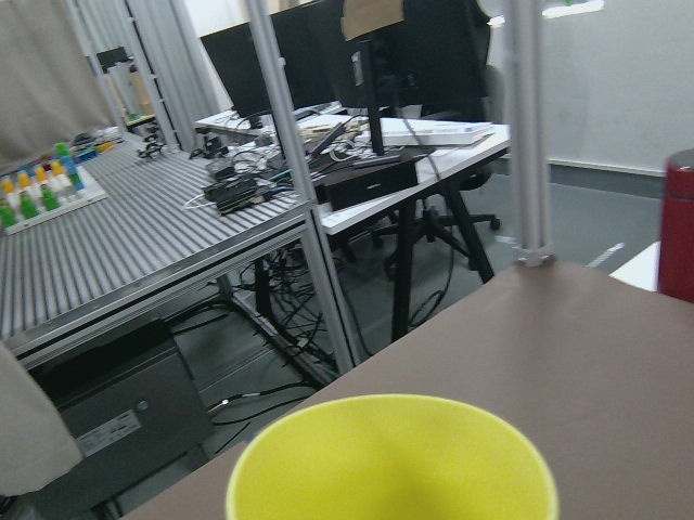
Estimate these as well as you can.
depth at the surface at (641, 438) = 14.9 inches
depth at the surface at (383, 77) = 53.2 inches
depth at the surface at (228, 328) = 82.3 inches
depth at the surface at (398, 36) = 50.8 inches
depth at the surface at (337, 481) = 6.8 inches
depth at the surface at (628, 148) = 96.6 inches
